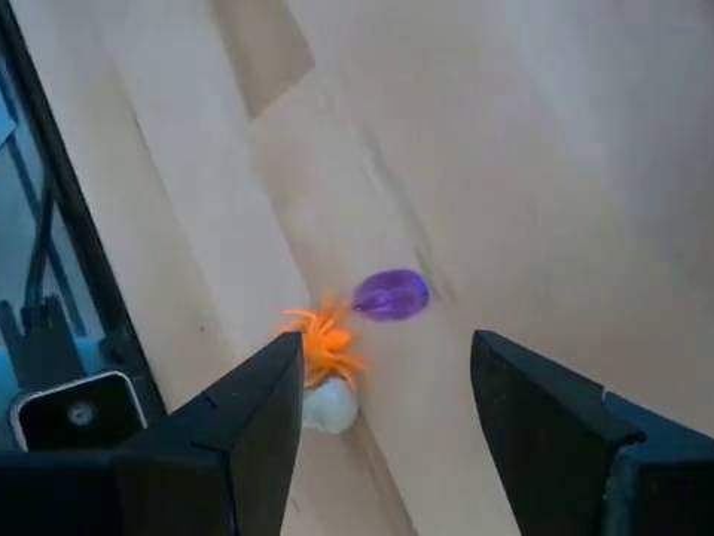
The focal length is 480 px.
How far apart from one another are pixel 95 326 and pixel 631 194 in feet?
0.699

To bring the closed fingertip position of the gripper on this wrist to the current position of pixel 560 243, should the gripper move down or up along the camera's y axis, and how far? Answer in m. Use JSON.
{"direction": "up", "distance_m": 0.025}

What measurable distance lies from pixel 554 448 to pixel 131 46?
20.6 centimetres

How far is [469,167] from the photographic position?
0.425 feet

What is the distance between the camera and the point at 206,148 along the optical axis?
6.99 inches

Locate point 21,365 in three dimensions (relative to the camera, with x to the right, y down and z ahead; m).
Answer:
(-0.129, 0.037, 0.182)

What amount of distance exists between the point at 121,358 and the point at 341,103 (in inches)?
5.75

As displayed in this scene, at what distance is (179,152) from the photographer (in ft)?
0.608

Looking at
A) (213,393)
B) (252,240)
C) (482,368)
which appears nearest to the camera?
(213,393)

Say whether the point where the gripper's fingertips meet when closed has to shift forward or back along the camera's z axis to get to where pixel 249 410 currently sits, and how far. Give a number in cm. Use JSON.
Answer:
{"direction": "back", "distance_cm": 4.1}

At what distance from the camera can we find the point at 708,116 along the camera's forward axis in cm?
10.3

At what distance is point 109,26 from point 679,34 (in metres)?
0.204

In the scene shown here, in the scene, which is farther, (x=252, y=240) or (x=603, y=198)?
(x=252, y=240)

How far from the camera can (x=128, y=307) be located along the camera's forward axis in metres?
0.211

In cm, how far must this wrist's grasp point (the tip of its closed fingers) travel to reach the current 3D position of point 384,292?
3.8

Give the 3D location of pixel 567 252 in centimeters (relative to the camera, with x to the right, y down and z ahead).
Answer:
(5.2, -0.4, 11.9)

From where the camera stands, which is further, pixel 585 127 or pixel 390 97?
pixel 390 97

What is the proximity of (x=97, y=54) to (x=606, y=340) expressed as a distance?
0.728 ft

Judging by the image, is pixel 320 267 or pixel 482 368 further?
pixel 320 267

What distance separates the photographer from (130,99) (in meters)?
0.197

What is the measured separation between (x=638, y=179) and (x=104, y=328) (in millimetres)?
212

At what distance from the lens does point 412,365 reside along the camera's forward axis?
14.4cm

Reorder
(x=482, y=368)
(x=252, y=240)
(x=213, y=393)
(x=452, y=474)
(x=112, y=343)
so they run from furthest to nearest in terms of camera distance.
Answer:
(x=112, y=343), (x=252, y=240), (x=452, y=474), (x=482, y=368), (x=213, y=393)

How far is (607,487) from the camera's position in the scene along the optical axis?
0.061 metres

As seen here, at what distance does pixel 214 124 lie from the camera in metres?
0.174

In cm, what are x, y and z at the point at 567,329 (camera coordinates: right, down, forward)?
(5.2, 1.5, 12.1)

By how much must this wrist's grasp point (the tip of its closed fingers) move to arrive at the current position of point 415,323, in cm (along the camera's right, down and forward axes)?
(0.8, -0.3, 3.3)
